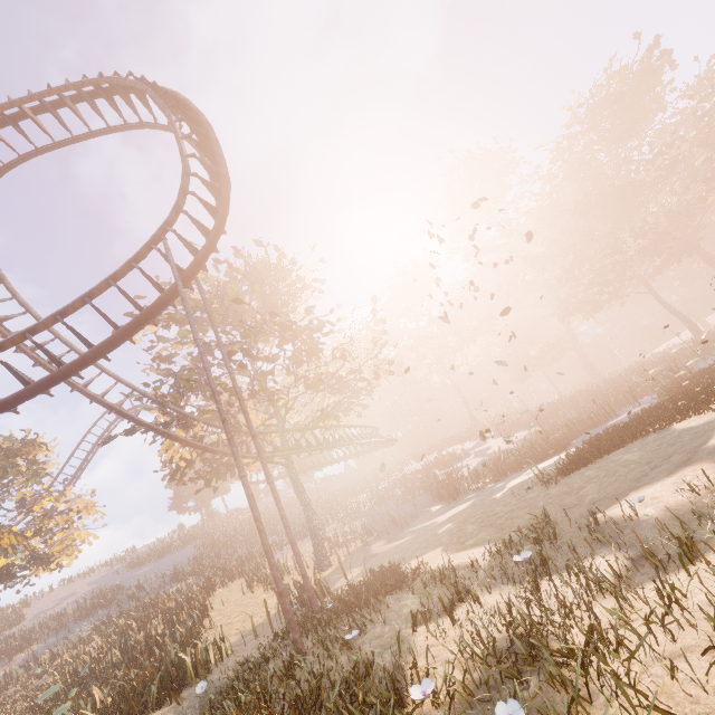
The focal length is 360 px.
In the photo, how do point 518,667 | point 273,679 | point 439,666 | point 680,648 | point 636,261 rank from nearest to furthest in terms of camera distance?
point 680,648
point 518,667
point 439,666
point 273,679
point 636,261

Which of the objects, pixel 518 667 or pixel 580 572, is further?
pixel 580 572

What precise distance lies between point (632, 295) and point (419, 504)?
62.9 m

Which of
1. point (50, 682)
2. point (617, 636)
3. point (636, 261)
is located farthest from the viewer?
point (636, 261)

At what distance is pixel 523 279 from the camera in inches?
1922

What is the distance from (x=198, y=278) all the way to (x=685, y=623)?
47.4 ft

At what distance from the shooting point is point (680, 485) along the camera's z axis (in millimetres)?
6711

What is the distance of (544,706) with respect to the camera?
10.9 feet

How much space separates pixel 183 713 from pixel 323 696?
6815mm

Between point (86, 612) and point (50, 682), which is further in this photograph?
point (86, 612)

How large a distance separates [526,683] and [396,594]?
16.3ft

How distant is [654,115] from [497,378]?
4579 cm

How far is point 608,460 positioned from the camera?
33.8 ft

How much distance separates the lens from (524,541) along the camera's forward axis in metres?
7.99

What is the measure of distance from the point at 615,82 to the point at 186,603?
2990 inches

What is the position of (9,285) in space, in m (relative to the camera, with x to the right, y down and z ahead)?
(-16.44, -3.40, 16.89)

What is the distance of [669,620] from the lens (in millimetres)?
3510

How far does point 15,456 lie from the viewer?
25234 mm

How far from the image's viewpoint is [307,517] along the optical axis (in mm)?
19828

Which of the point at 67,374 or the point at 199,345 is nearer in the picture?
the point at 199,345

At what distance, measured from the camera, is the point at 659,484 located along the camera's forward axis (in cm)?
727

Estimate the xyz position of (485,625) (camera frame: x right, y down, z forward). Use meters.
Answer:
(1.81, 3.78, 5.05)

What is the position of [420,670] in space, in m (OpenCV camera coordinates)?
(0.76, 3.78, 4.31)
